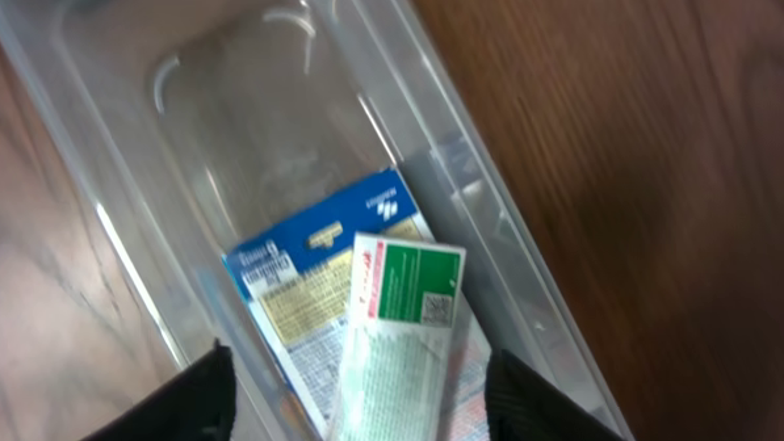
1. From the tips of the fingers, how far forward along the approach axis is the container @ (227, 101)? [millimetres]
180
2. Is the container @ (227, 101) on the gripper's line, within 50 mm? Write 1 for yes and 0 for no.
0
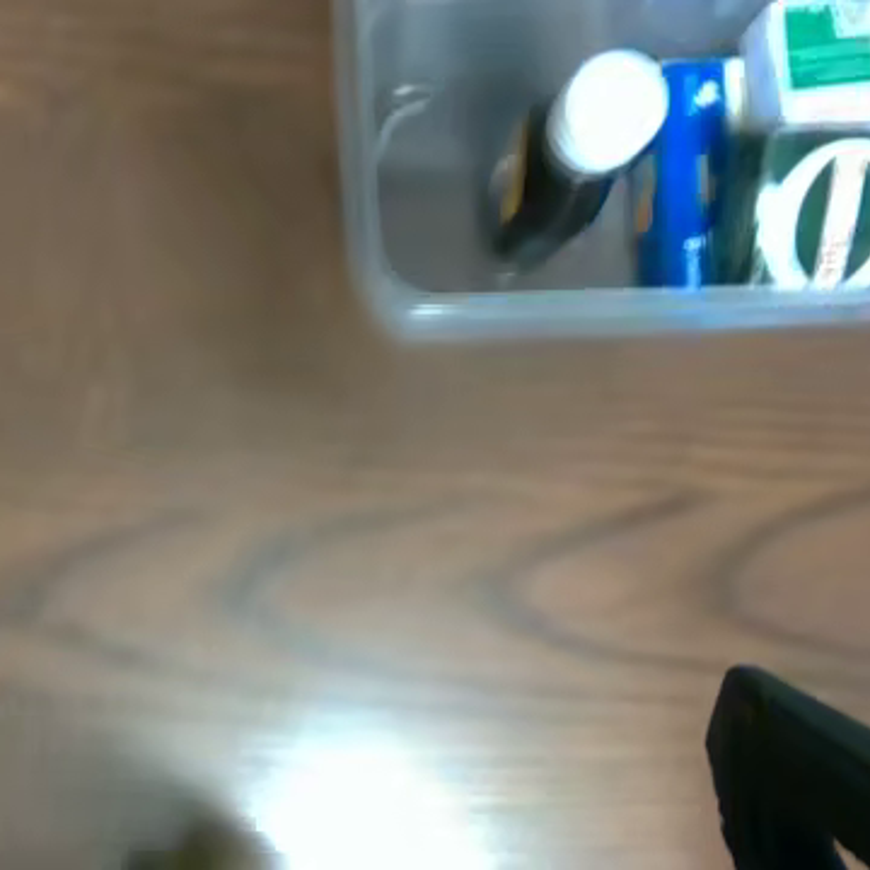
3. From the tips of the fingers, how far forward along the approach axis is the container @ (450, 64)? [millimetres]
315
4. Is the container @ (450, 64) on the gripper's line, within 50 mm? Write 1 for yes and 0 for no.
0
